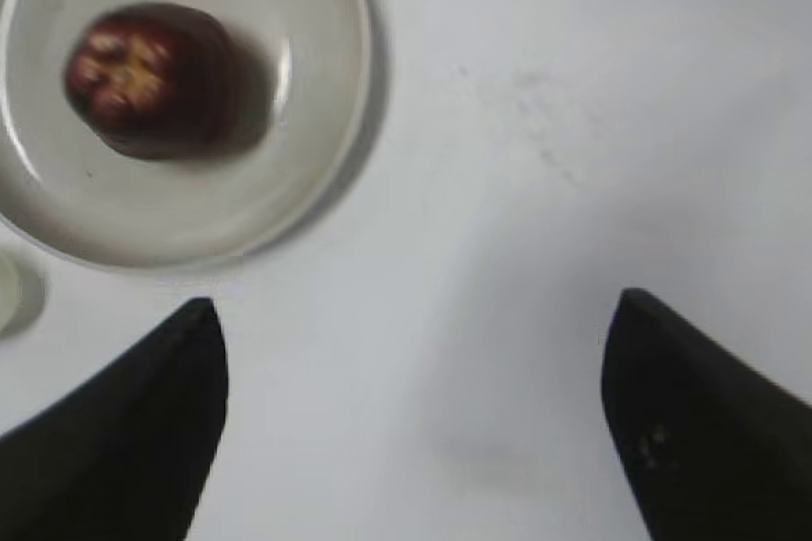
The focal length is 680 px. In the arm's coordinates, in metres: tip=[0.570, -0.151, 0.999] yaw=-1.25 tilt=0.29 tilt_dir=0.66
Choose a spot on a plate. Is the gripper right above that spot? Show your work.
Plate: at (324, 27)
Where the gripper would land: (454, 195)
Error right in the image ≈ -0.063 m
Error up in the image ≈ 0.080 m
Image right, in the arm's axes = (cos(yaw), sin(yaw)) = (cos(-1.25), sin(-1.25)) = (0.315, -0.949)
Image up, in the arm's axes = (-sin(yaw), cos(yaw)) = (0.949, 0.315)
Move = error right · image right + error up · image up = -0.063 · (0.315, -0.949) + 0.080 · (0.949, 0.315) = (0.056, 0.085) m
Goal = tip + move = (0.570, -0.151) + (0.056, 0.085) = (0.626, -0.066) m
Length of the move = √(0.056² + 0.085²) = 0.102 m
Lined up (within 0.02 m)? 0.102 ≥ 0.02, so no
